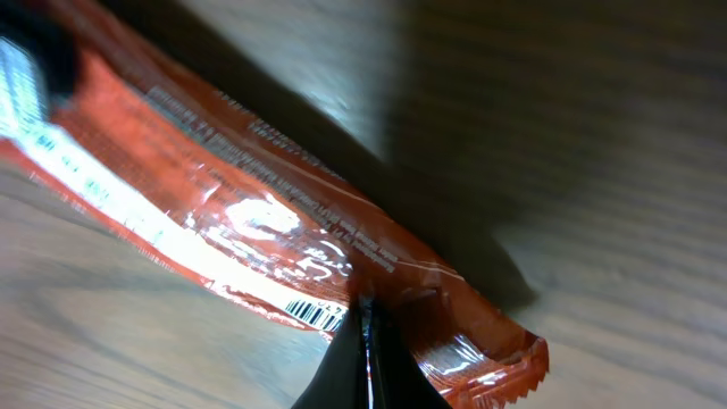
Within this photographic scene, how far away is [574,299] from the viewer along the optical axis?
94 mm

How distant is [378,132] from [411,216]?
0.023m

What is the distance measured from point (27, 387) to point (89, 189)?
17.2 cm

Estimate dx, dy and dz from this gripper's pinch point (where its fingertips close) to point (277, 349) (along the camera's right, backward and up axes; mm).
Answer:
(-28, -33, -16)

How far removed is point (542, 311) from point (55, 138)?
12.3 cm

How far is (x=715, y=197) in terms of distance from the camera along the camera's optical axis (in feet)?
0.247

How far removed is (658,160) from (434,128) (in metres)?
0.045

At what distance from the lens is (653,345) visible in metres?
0.097

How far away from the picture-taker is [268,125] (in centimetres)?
8.1

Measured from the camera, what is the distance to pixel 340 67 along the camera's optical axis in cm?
7.7

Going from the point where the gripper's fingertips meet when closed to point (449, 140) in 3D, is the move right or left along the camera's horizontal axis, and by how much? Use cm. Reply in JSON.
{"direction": "right", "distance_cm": 1.9}

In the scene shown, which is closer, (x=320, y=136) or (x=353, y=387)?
(x=353, y=387)

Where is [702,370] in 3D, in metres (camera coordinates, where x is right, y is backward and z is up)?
(0.091, -0.098, -0.045)

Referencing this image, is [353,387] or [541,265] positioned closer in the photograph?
[353,387]

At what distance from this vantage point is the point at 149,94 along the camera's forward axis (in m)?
0.075

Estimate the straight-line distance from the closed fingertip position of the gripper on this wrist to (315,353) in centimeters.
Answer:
3.8

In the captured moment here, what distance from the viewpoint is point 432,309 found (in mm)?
86

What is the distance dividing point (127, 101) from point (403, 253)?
0.219ft

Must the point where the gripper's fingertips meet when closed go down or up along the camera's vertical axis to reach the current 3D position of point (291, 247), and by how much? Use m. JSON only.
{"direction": "up", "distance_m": 0.025}

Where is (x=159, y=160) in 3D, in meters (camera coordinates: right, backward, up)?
(-0.043, -0.079, 0.009)

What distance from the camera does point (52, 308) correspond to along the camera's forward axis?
14.2cm

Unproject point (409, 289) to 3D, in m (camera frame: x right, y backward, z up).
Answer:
(0.011, -0.086, -0.020)

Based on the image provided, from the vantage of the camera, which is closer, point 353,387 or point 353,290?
point 353,387

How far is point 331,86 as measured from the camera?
7.9 centimetres
